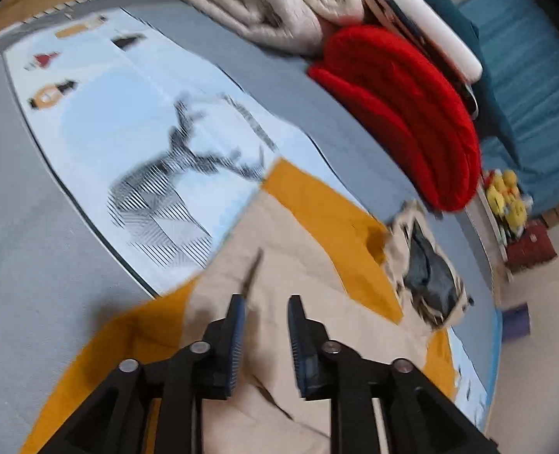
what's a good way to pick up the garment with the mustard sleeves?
pinch a fold of the fabric between the fingers and lift it slowly so it doesn't snag.
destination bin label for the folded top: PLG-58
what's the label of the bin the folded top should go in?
the folded top should go in the bin labelled PLG-58.
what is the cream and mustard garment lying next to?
it's lying next to the pale blue printed fabric with the reindeer on it.
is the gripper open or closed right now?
the gripper is open, with a gap between its two black fingers.
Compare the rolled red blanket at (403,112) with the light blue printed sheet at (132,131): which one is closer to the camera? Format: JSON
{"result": "light blue printed sheet"}
